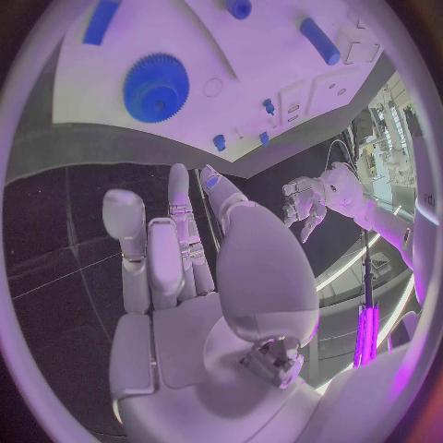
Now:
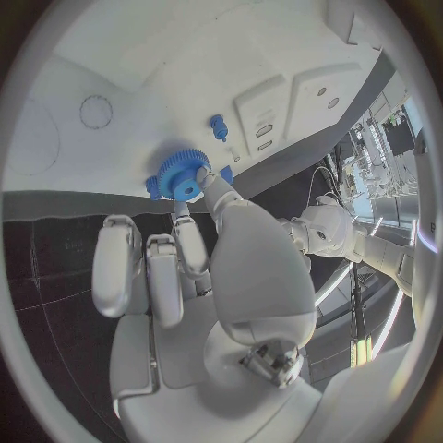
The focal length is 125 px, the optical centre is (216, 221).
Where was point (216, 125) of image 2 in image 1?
[267, 105]
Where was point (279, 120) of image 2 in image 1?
[303, 102]
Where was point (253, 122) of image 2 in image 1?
[287, 104]
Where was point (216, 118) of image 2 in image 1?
[267, 101]
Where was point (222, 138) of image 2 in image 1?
[271, 113]
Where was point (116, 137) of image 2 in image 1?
[215, 103]
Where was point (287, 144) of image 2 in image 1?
[308, 118]
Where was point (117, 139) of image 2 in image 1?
[215, 105]
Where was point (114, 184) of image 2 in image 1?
[195, 136]
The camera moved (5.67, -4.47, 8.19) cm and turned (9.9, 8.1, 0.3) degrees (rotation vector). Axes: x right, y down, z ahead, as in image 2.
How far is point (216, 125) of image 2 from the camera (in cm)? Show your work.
Match in image 1: (267, 105)
Lens distortion: too large to triangulate
Depth by eye ≈ 10.4 cm
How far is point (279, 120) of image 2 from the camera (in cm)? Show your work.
Match in image 1: (303, 102)
Lens distortion: too large to triangulate
Depth by eye ≈ 12.6 cm
